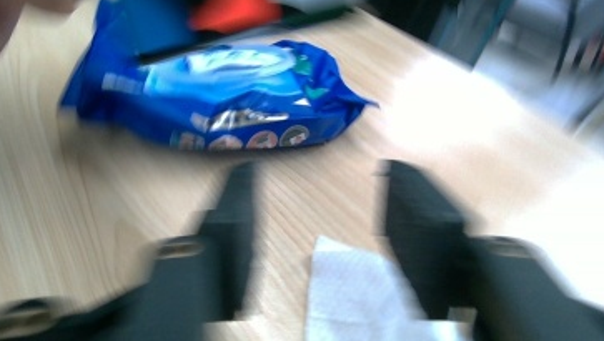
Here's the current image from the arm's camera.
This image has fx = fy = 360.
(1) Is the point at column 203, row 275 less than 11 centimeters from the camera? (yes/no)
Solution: Yes
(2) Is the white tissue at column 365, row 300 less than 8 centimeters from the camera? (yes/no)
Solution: No
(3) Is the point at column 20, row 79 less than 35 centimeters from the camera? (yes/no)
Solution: Yes
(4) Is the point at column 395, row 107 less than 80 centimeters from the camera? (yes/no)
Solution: Yes
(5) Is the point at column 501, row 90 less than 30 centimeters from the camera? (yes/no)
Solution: No
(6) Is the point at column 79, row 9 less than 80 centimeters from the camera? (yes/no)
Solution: Yes
